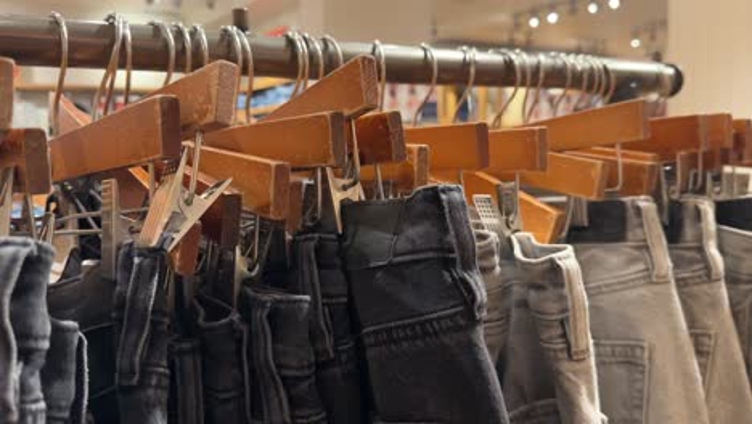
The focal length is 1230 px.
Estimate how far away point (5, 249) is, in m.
0.817
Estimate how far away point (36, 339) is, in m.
0.833
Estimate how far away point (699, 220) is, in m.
1.412
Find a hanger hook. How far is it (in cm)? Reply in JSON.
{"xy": [61, 69], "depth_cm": 112.8}
